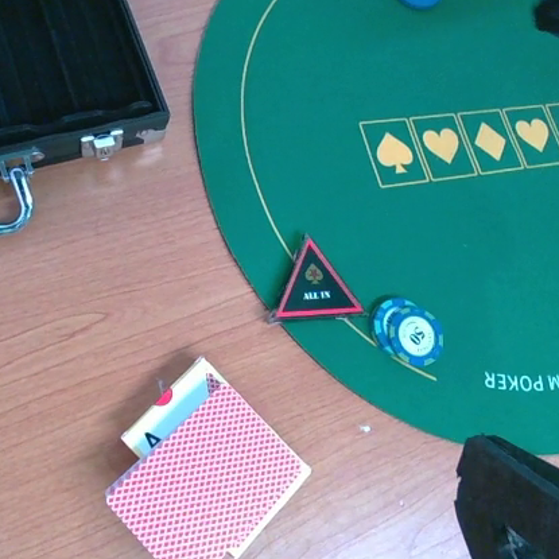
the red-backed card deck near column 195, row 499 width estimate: 8.9 cm
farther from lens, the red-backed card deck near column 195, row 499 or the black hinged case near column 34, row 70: The black hinged case
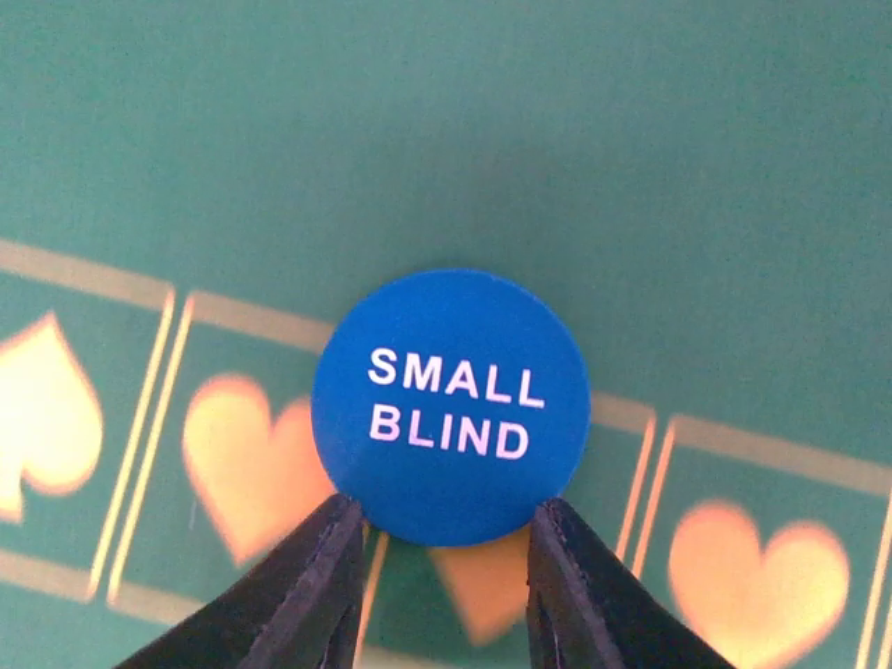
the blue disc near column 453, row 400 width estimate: 4.4 cm
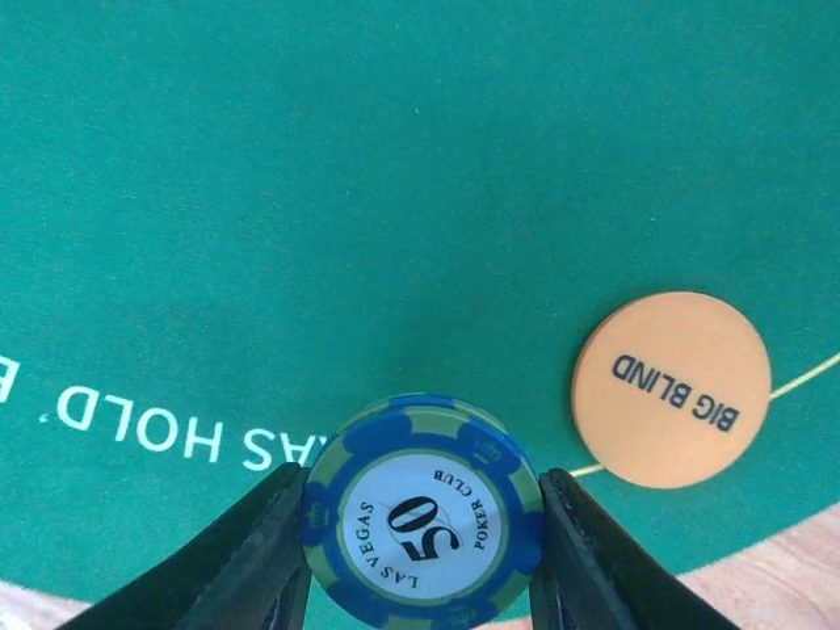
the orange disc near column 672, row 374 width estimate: 4.9 cm
